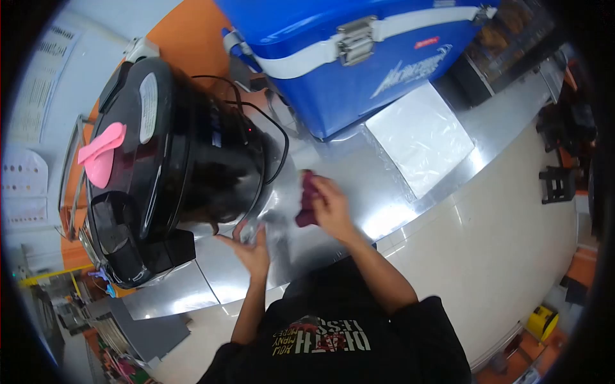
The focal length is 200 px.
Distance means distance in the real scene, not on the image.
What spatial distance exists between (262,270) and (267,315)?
0.213m

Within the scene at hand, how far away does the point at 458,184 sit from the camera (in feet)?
1.433

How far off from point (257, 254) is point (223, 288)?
0.365m

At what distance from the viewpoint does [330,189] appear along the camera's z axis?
1.305 feet

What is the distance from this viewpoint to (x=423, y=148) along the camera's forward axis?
0.449m

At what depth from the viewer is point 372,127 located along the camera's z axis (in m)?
0.465

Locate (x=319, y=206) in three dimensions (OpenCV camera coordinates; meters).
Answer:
(0.028, 0.029, 0.390)

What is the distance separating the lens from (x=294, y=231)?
1.834ft

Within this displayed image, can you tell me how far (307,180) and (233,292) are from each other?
0.500 meters

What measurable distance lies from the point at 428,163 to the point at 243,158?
1.641 feet

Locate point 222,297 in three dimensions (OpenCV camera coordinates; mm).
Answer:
(-309, 396, 606)

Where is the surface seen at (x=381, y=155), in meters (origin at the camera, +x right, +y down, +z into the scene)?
(0.194, -0.091, 0.468)

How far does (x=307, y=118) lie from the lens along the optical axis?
0.517 meters

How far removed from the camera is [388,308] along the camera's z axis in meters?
0.335

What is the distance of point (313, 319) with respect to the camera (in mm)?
261

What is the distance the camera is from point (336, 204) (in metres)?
0.387
